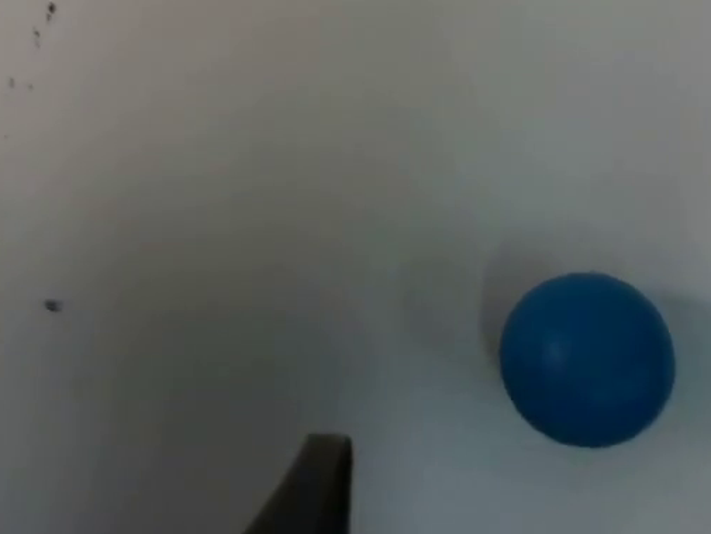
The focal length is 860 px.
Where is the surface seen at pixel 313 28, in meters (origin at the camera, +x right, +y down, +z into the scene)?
(-0.011, -0.062, 0.224)

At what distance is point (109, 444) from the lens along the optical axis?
236 mm

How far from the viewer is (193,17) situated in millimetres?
224

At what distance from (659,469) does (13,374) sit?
17.7 cm

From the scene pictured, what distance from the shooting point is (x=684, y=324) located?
9.15 inches

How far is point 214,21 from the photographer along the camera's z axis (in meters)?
0.224

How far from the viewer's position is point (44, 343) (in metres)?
0.233

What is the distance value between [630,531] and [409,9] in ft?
0.509

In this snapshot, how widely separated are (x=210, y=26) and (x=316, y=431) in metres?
0.111

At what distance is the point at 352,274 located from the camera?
0.231 metres

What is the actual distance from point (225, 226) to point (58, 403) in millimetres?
66

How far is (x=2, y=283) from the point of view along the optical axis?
0.231m

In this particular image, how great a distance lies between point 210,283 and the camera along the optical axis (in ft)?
0.758

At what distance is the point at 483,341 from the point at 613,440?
0.045 meters

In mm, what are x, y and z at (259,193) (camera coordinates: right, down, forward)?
(-25, -19, 229)

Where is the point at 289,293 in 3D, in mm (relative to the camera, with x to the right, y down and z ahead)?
(-18, 7, 231)

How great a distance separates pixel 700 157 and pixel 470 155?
0.061 meters

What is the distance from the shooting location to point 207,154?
0.746 feet
